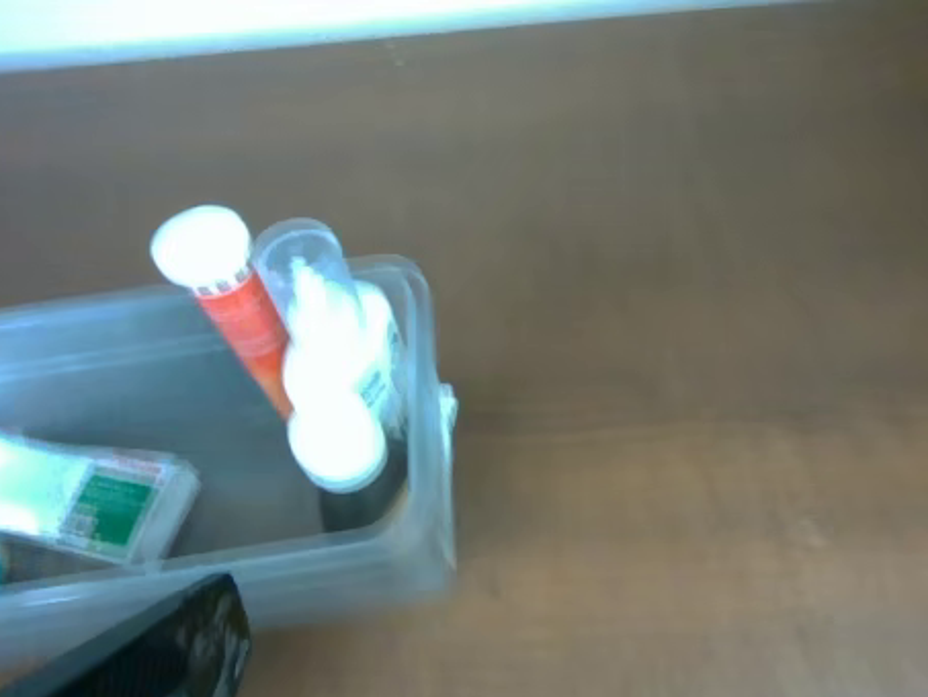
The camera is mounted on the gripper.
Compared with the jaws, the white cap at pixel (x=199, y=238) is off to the left.
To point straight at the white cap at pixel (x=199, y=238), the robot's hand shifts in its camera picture up.
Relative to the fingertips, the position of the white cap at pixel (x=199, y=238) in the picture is higher.
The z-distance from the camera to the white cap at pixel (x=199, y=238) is 252 mm.
